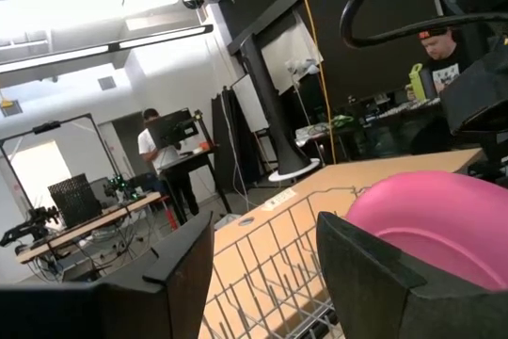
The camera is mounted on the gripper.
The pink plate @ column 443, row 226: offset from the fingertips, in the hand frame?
right by 4.9 in, down by 1.8 in and forward by 3.1 in

